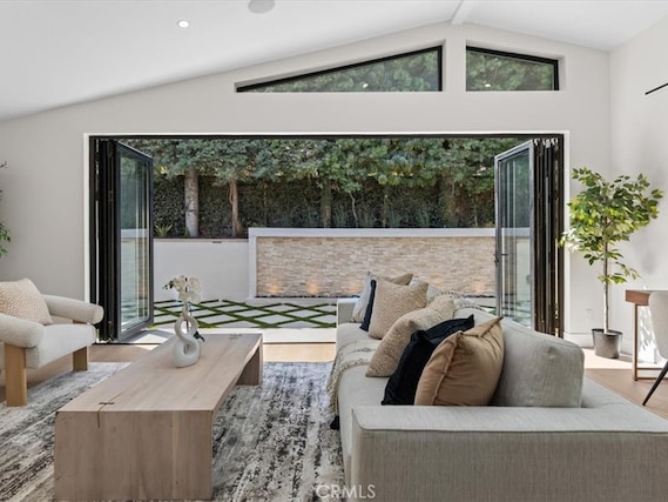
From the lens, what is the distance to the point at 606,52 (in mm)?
4624

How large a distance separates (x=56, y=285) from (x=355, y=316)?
123 inches

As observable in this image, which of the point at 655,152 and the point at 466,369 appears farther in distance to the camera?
the point at 655,152

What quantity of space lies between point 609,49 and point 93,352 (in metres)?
5.95

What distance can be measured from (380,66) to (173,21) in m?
2.12

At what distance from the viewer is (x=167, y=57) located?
4045mm

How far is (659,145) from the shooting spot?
12.9 feet

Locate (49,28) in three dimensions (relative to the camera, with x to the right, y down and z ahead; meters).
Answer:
(-2.04, -1.59, 3.32)

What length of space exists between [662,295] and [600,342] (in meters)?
1.58

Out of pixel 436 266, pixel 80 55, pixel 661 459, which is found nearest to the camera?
pixel 661 459

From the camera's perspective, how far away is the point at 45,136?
4.68 m

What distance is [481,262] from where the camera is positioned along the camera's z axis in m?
8.83

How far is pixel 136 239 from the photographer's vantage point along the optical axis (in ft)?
18.4

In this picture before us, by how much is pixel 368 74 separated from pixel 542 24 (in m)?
1.72

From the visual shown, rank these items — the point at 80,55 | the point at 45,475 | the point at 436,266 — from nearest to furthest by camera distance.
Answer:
1. the point at 45,475
2. the point at 80,55
3. the point at 436,266

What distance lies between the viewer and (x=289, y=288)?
8792mm

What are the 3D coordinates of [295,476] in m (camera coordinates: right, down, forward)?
(-0.18, 1.03, 2.09)

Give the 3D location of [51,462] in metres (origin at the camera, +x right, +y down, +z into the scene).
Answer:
(-1.37, 1.02, 2.24)

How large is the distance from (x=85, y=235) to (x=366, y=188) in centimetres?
572

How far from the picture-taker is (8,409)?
2944 mm

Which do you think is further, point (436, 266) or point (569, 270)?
point (436, 266)

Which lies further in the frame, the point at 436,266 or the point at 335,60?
the point at 436,266

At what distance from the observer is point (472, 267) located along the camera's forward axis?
29.0ft
